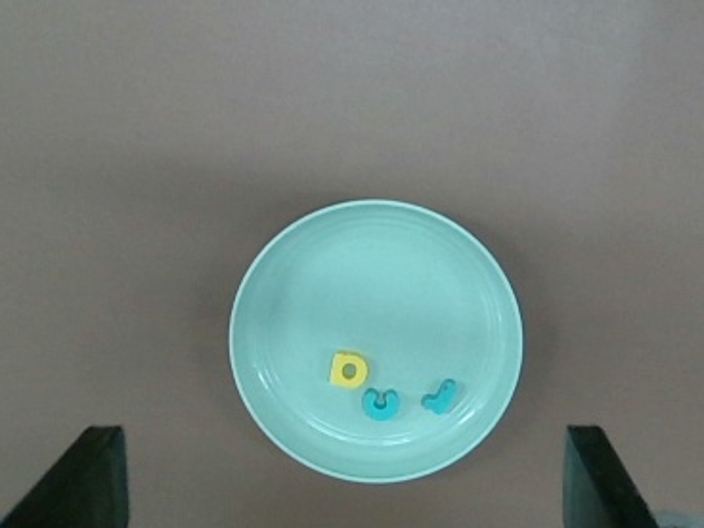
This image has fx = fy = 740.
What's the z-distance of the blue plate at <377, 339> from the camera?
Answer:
0.520 m
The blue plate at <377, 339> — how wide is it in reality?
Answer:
0.196 m
